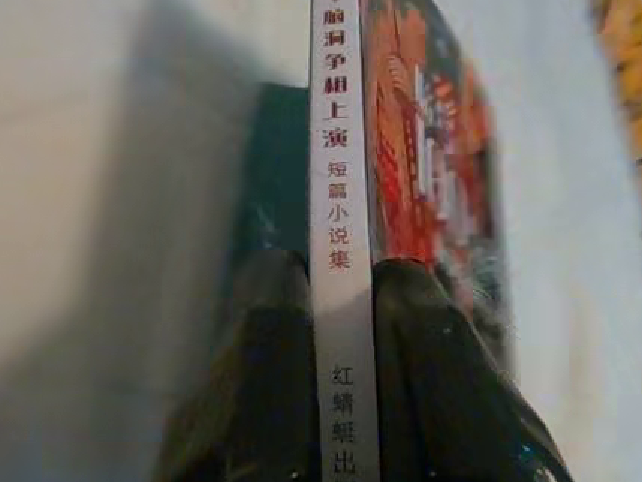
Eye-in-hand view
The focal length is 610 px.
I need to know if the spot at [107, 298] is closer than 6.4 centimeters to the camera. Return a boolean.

false

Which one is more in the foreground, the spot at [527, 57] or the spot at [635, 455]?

spot at [635, 455]

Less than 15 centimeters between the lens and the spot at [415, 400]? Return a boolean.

true

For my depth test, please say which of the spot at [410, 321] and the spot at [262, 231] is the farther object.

spot at [262, 231]

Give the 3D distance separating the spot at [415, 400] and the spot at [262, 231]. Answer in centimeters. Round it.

14

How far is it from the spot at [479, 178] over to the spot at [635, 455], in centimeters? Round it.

21

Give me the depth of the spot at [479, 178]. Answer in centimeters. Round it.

24

